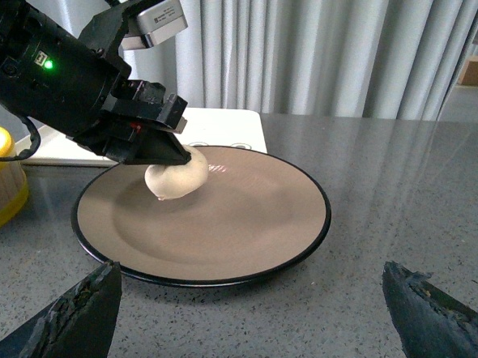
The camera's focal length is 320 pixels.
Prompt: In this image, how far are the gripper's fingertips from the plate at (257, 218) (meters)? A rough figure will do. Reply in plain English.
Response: I'd put it at 0.21 m.

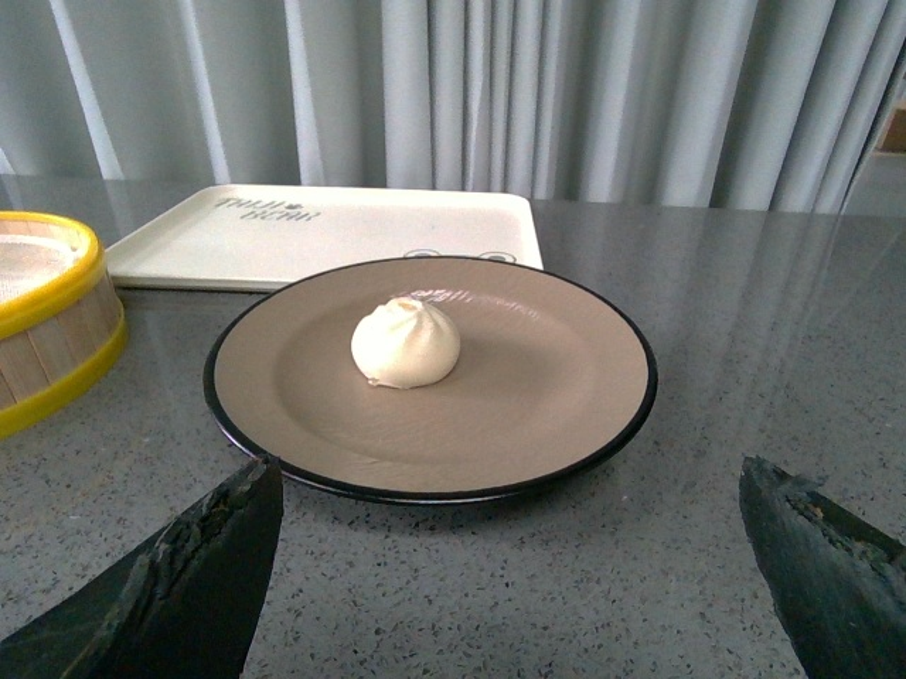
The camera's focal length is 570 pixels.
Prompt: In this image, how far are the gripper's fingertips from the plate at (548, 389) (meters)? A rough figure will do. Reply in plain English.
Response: I'd put it at 0.20 m.

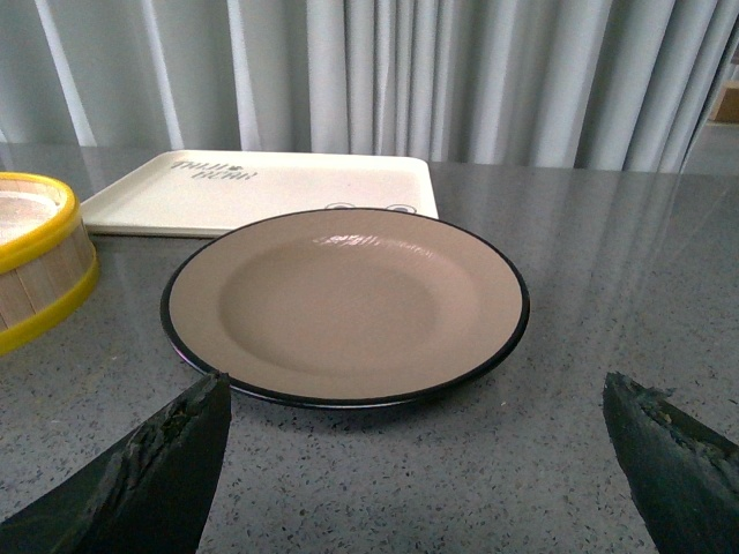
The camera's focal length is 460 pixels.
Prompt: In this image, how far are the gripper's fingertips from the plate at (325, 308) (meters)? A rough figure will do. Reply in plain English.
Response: I'd put it at 0.23 m.

